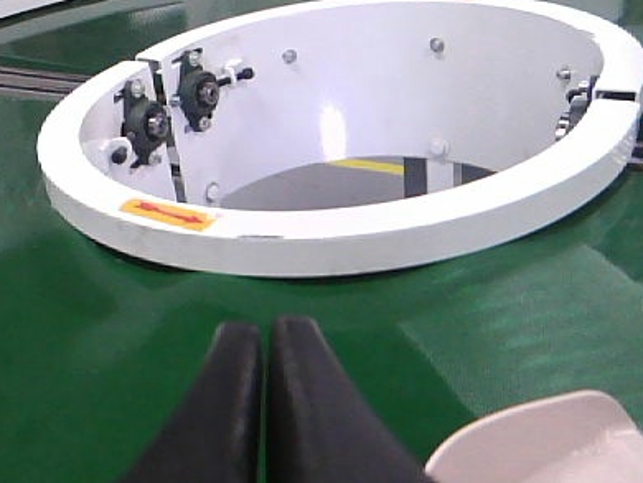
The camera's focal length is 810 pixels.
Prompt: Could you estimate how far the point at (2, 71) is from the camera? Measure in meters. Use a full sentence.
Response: The point at (2, 71) has a depth from the camera of 1.101 meters.

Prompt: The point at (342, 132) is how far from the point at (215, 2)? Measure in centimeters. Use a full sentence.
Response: The point at (215, 2) and the point at (342, 132) are 37.0 centimeters apart.

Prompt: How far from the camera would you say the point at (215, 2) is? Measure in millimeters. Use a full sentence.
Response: In camera coordinates, the point at (215, 2) has a depth of 1327 millimeters.

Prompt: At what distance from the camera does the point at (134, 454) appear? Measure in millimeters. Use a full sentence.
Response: Along the camera's viewing axis, the point at (134, 454) is 458 millimeters out.

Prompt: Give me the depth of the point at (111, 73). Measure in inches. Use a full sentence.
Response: The point at (111, 73) lies at roughly 35.7 inches from the camera.

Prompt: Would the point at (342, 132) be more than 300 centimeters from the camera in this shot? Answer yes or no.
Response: No.

